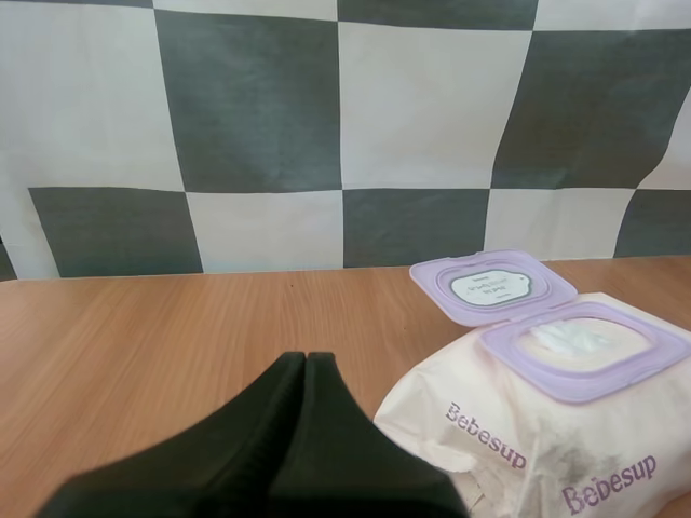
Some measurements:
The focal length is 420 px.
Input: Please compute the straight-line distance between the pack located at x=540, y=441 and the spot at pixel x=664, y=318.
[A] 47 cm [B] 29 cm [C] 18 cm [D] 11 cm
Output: B
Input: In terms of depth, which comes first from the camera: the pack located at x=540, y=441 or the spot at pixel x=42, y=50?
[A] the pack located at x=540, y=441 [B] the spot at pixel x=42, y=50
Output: A
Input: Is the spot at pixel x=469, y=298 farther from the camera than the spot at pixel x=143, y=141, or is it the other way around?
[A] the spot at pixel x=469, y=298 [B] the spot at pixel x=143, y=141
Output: B
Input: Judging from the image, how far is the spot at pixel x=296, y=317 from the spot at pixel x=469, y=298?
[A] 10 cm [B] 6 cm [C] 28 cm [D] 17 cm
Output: D
